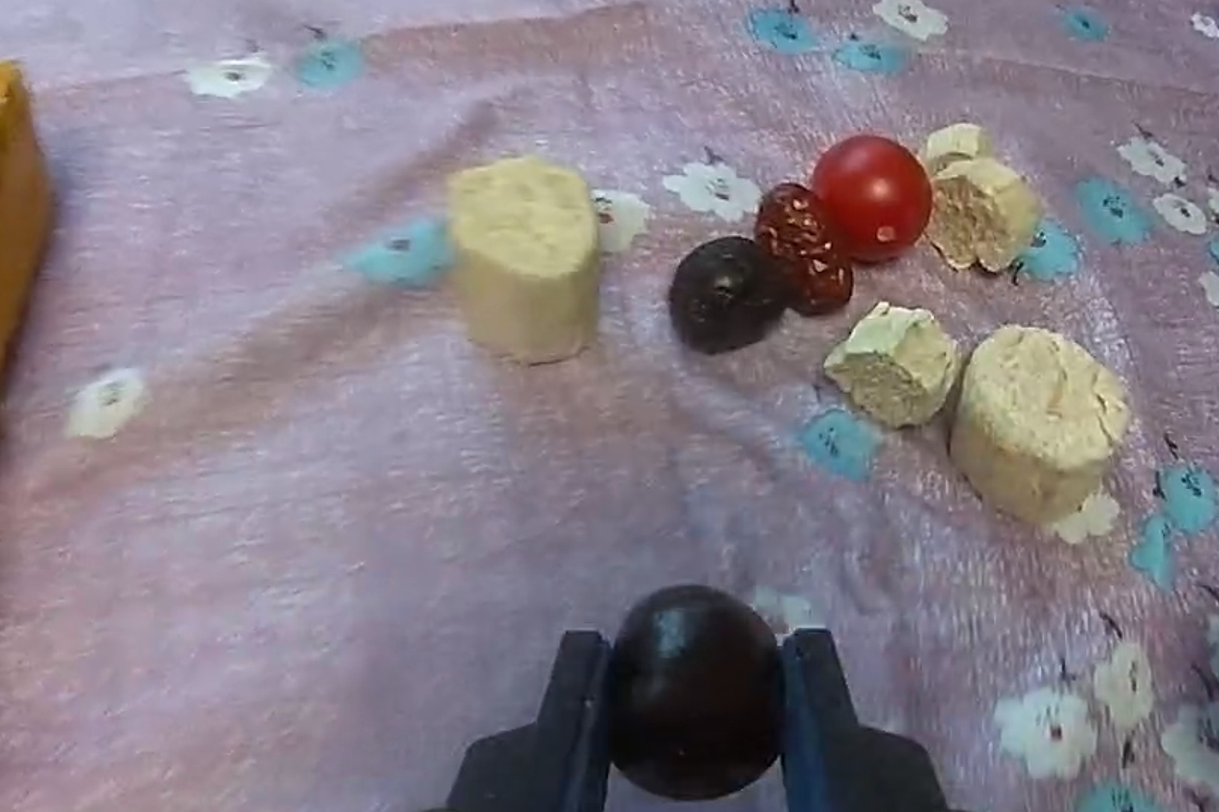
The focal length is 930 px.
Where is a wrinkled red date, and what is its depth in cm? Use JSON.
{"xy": [804, 248], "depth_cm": 20.1}
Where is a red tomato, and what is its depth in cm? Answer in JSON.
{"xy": [872, 195], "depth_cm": 20.5}
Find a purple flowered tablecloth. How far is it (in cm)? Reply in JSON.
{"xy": [344, 527], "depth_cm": 16.7}
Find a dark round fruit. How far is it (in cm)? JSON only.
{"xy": [694, 716], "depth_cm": 11.0}
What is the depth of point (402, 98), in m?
0.234
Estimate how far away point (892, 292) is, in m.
0.219
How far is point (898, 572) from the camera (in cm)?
17.8
